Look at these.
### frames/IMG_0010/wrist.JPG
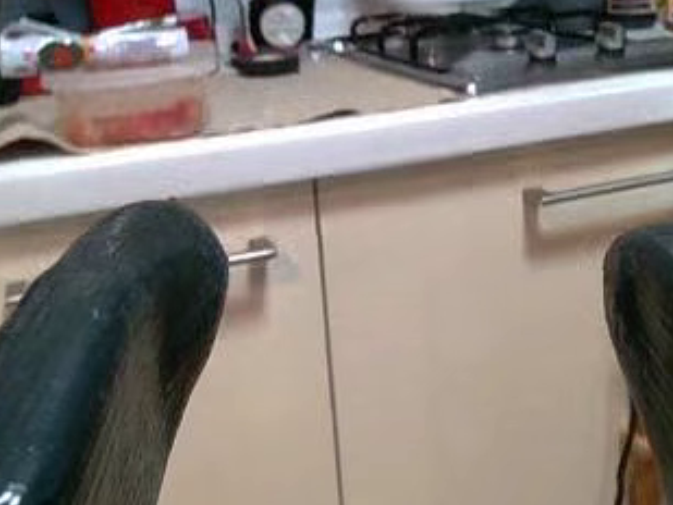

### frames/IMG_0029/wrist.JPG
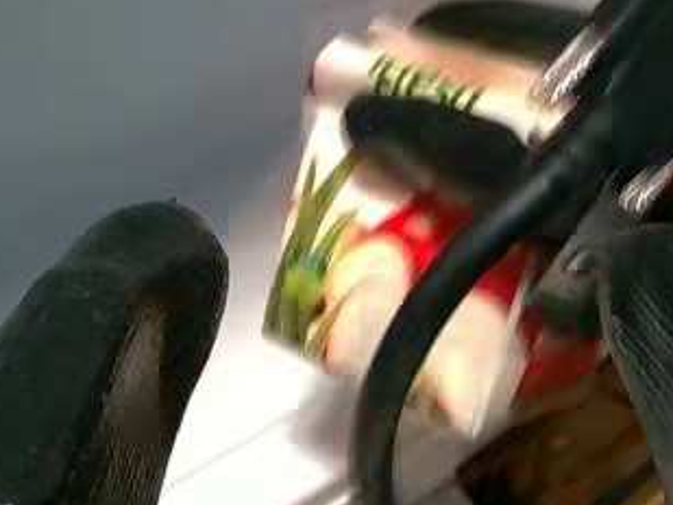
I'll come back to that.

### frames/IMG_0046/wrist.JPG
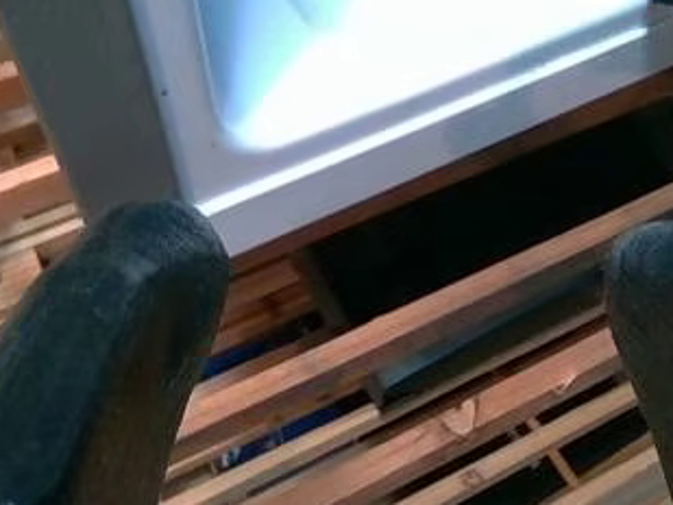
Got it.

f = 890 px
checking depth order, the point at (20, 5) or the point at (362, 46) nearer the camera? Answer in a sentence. Pretty sure it's the point at (20, 5).
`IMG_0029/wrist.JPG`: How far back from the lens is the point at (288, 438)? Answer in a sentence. It's about 0.291 m away.
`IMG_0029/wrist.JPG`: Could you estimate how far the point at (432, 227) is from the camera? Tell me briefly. Around 0.160 m.
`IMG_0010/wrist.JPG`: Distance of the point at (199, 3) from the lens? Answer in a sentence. The point at (199, 3) sits about 1.170 m away.
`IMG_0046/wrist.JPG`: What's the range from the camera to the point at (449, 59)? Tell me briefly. Maybe 0.221 m.
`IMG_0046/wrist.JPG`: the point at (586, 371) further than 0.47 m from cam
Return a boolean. false
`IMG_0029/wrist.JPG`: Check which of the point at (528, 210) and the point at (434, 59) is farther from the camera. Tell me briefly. the point at (434, 59)
